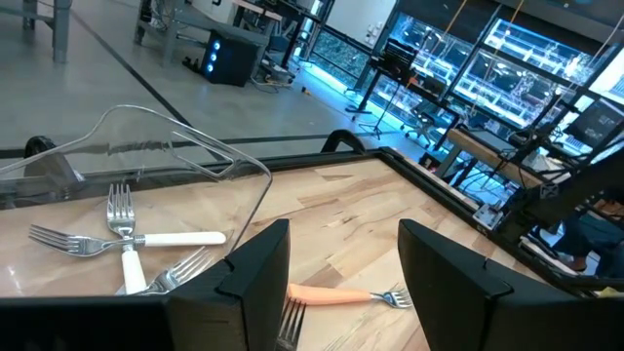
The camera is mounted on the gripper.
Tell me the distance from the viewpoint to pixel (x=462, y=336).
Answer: 7 cm
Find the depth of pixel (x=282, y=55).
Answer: 371 cm
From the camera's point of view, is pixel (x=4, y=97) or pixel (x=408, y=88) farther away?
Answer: Pixel (x=408, y=88)
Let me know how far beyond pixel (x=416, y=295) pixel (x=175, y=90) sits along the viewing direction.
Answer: 243 cm
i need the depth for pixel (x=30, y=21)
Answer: 243 cm
